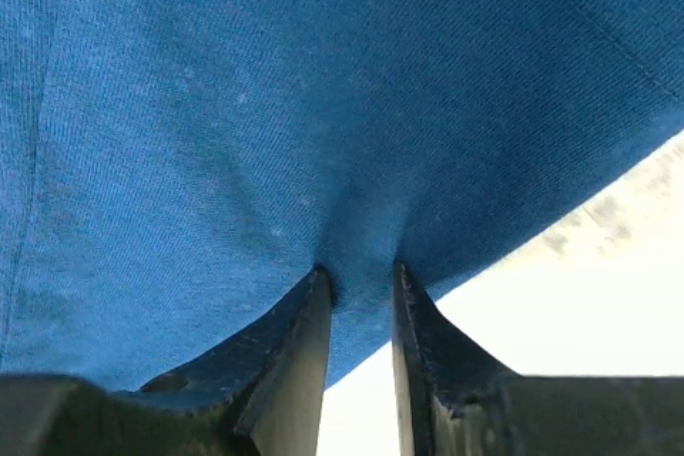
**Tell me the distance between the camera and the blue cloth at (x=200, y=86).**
11.2 cm.

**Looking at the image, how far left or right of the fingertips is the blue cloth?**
3.1 cm to the left.

